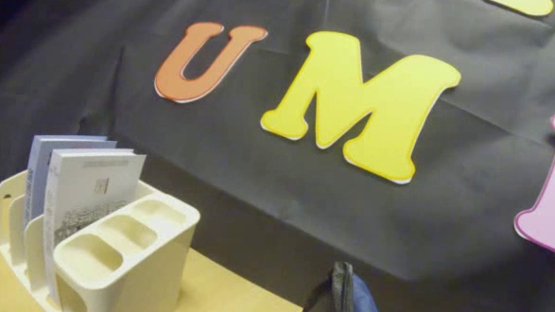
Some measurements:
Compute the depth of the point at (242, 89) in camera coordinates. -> I'd say 752mm.
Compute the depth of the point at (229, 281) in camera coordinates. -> I'd say 629mm.
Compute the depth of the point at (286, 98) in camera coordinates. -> I'd say 692mm.
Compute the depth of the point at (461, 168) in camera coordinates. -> I'd say 484mm.
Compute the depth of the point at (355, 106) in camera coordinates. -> I'd say 612mm.
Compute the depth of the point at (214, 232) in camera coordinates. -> I'd say 698mm.
